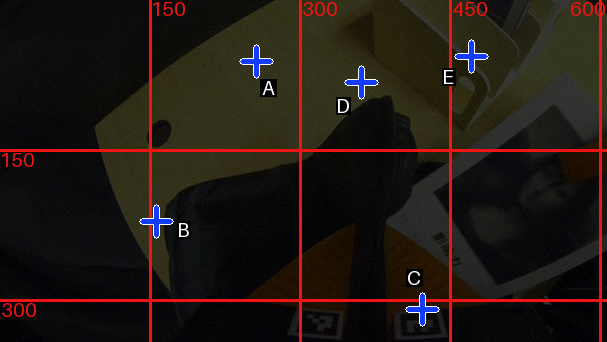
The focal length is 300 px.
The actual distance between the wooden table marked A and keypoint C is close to 53 cm.
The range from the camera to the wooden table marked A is 51 cm.
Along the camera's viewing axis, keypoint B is 44 cm out.
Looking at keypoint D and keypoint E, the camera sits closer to keypoint E.
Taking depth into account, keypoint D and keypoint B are 43 cm apart.
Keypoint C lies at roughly 8 cm from the camera.
